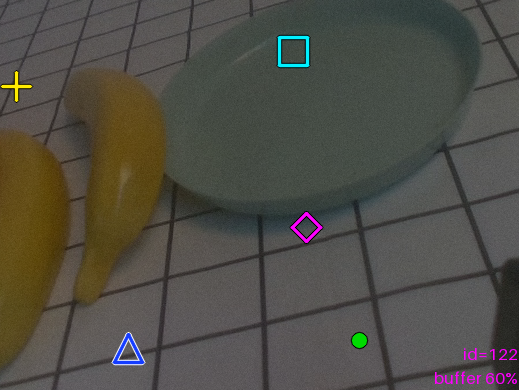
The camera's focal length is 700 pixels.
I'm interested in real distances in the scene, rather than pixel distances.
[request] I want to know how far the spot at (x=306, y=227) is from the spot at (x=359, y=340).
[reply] about 7.5 centimeters
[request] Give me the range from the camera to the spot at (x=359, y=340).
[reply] about 28.9 centimeters
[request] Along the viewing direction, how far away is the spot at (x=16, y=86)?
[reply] about 57.5 centimeters
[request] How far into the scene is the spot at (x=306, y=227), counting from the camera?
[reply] about 34.7 centimeters
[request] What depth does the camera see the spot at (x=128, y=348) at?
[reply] about 32.8 centimeters
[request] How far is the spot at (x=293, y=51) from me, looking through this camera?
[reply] about 47.3 centimeters
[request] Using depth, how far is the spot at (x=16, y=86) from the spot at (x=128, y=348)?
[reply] about 32.2 centimeters
